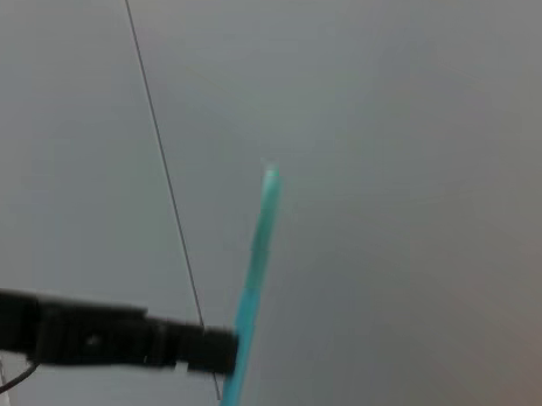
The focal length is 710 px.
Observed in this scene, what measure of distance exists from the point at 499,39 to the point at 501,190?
0.10m

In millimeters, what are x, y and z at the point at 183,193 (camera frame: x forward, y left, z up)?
(689, 85, 10)

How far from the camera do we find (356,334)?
57.9 cm

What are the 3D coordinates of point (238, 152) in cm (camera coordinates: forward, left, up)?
(63.7, 2.9, 4.6)

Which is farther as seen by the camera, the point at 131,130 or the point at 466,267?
the point at 131,130

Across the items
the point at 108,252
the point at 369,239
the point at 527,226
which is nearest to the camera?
the point at 527,226

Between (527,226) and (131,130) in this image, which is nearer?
(527,226)

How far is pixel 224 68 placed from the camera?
2.094 ft

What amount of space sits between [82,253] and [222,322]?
0.728 ft

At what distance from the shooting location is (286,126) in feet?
1.97

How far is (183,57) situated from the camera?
2.196 feet

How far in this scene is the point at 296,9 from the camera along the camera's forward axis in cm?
58.4

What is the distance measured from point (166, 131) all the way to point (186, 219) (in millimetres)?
90

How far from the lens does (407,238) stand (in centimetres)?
54.1

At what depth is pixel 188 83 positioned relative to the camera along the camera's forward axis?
0.67m

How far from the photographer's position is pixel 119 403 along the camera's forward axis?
0.79m

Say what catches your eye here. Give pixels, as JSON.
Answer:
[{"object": "scissors", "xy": [247, 313]}]

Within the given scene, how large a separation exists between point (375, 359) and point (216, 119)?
10.09 inches
